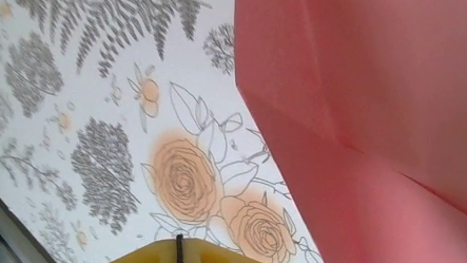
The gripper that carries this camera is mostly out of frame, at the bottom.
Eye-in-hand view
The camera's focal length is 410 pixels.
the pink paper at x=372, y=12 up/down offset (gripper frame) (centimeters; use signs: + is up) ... 4.4
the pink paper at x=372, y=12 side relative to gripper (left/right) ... right
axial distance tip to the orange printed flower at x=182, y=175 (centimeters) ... 8.3
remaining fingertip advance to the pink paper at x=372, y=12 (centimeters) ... 5.0
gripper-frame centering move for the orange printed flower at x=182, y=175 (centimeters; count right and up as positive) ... [0.3, -3.6]
